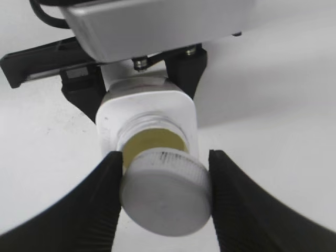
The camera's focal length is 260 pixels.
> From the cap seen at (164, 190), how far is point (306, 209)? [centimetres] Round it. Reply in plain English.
The segment joining the cap seen at (164, 190) and point (306, 209) has a length of 24 cm.
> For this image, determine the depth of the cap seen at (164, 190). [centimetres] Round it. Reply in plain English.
From the lens, the cap seen at (164, 190) is about 10 cm away.
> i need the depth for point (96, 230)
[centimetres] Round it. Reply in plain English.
Measured from the camera, point (96, 230) is 8 cm away.
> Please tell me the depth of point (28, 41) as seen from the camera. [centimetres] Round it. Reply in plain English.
Measured from the camera, point (28, 41) is 22 cm away.
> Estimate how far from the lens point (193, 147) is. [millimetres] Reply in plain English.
Point (193, 147) has a depth from the camera of 153 mm.
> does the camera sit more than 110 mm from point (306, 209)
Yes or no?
yes
